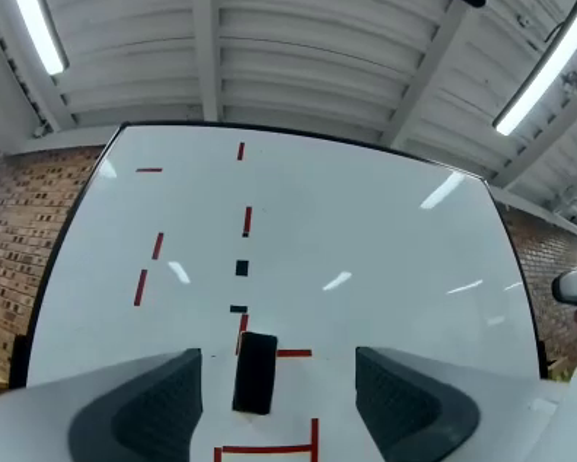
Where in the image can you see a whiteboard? (383, 241)
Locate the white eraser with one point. I don't see the white eraser anywhere in the frame.
